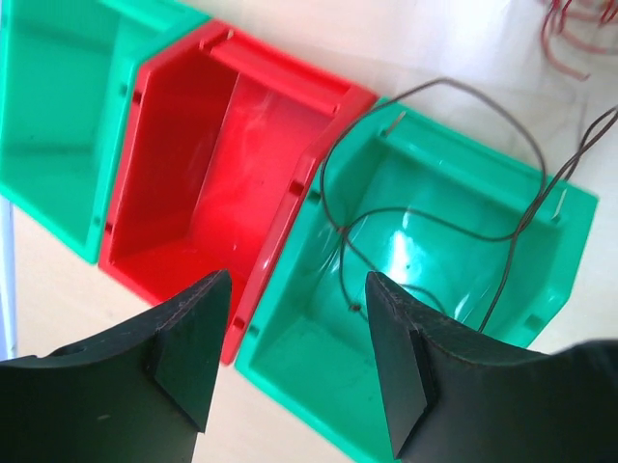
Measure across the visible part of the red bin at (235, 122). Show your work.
Real size: about 17.6 cm
Opposite edges: (141, 296), (276, 51)
Apparent size = sqrt((276 - 141)^2 + (296 - 51)^2) = 280 px
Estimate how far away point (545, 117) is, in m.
0.20
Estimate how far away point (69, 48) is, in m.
0.28
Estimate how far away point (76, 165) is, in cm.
32.0
